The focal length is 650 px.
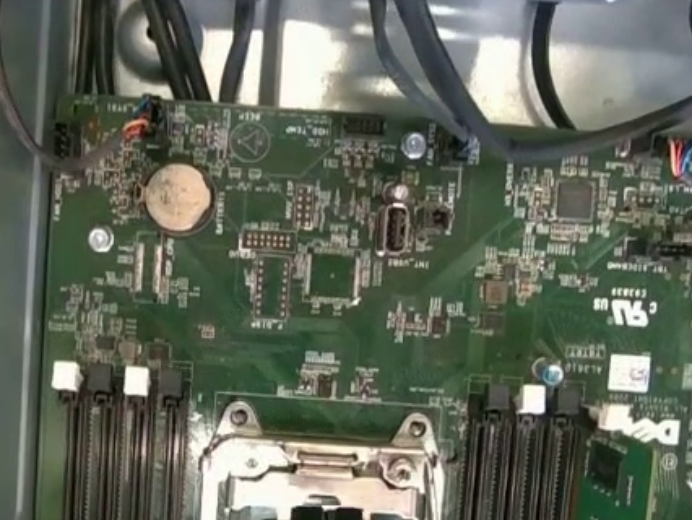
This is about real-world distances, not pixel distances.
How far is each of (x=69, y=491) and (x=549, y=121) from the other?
0.194 meters

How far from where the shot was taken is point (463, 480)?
0.203m

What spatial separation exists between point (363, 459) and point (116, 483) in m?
0.077

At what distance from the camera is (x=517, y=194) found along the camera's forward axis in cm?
20.7

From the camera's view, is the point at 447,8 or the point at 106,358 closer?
the point at 106,358

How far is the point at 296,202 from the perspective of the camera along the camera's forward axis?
0.200m

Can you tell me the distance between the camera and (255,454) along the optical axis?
0.193m

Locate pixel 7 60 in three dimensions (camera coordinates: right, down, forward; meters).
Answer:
(-0.088, -0.052, 0.162)

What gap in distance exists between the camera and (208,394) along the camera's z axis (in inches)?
7.76

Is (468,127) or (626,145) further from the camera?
(626,145)

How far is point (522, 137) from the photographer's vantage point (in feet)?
0.673

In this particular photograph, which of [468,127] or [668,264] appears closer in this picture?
[468,127]

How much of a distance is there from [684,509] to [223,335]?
0.518 feet

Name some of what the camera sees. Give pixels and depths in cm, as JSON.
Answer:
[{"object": "green module", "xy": [613, 512], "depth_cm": 18.6}, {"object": "cpu cover", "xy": [320, 457], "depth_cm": 19.5}, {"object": "green motherboard", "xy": [426, 311], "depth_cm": 20.4}]

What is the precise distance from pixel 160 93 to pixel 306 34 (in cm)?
5.2

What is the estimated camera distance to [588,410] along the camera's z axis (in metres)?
0.198

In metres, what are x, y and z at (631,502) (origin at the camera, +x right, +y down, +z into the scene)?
(0.078, 0.067, 0.180)

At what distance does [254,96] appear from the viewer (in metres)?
0.213
